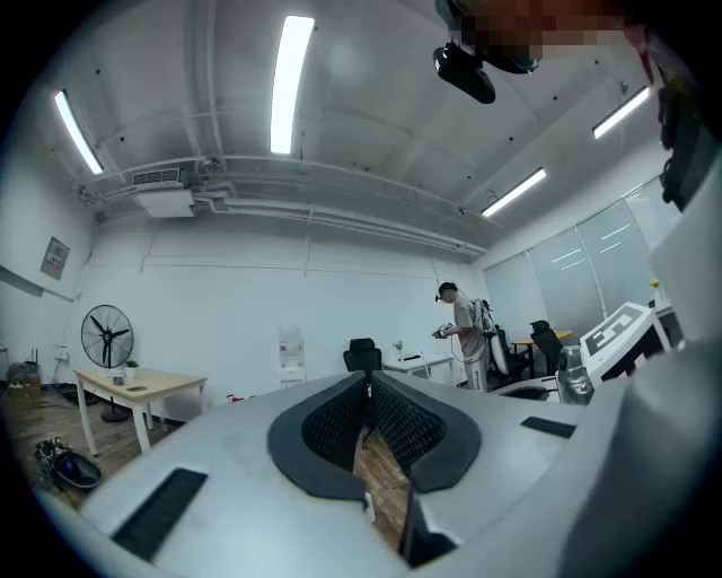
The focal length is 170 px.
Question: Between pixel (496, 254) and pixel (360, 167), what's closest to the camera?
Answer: pixel (360, 167)

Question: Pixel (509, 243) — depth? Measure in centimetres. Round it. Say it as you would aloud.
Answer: two hundred eighty-four centimetres

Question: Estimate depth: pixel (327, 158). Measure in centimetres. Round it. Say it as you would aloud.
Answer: two hundred twenty-one centimetres

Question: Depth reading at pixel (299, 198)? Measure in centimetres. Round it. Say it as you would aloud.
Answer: two hundred forty centimetres

